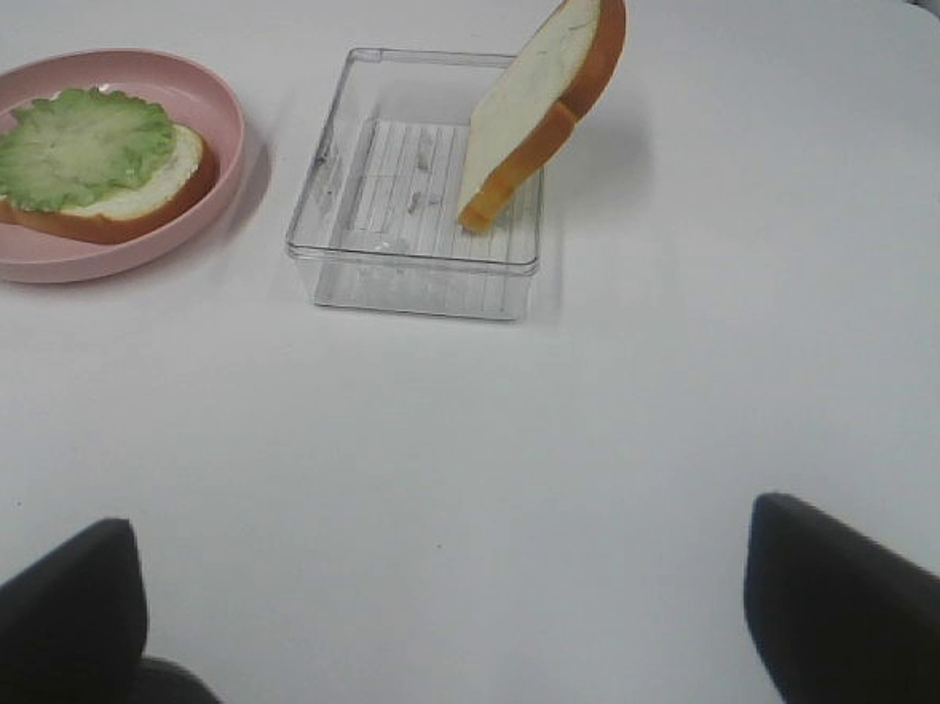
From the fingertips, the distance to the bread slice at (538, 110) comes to 34 cm.
